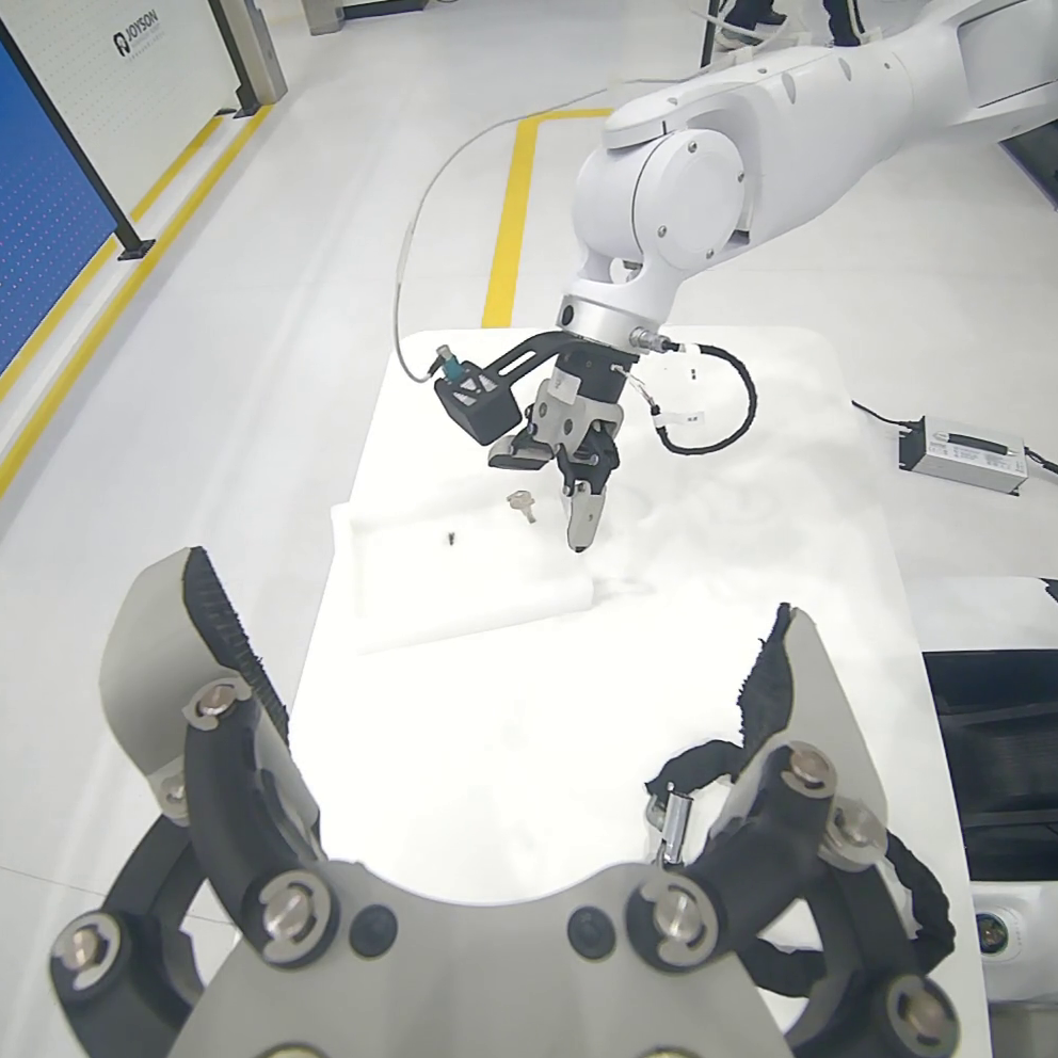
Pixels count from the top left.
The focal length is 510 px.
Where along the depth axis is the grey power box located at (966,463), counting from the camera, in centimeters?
118.7 cm

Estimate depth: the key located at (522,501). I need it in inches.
22.3 in

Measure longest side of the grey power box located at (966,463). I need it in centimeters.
29.7 cm

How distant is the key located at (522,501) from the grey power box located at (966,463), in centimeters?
130.4 cm

